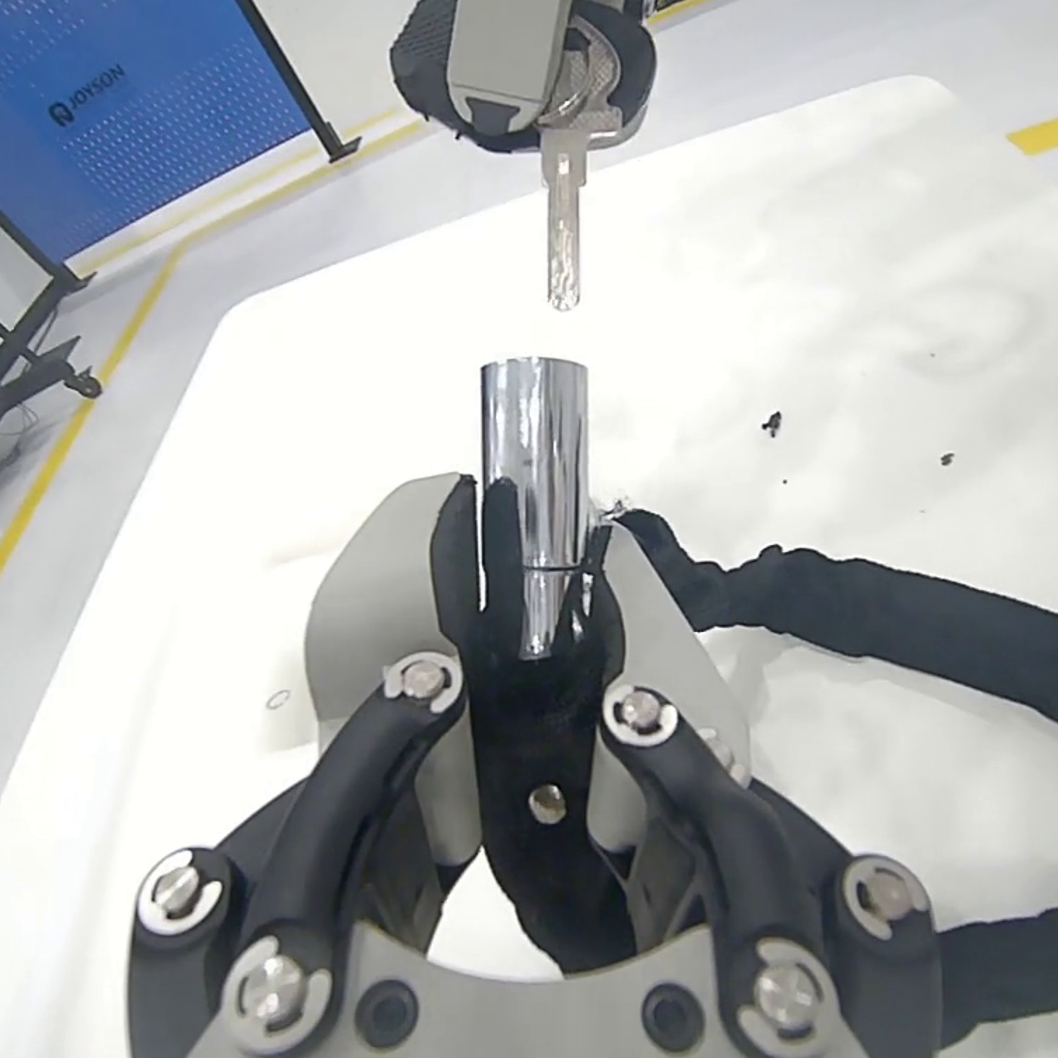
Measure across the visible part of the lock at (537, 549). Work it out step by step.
Real size ≈ 5.3 cm
Opposite edges: (532, 356), (541, 656)
Size in pixels = √((541 - 532)² + (656 - 356)²) = 300 px
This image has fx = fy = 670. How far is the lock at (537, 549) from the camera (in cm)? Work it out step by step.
Depth = focal length · real size / size in pixels = 670 · 5.3 / 300 = 11.8 cm
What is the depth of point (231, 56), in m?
2.492
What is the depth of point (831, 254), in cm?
37.3
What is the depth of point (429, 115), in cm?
15.1
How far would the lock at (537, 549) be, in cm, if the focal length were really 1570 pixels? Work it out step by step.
Depth = focal length · real size / size in pixels = 1570 · 5.3 / 300 = 27.7 cm
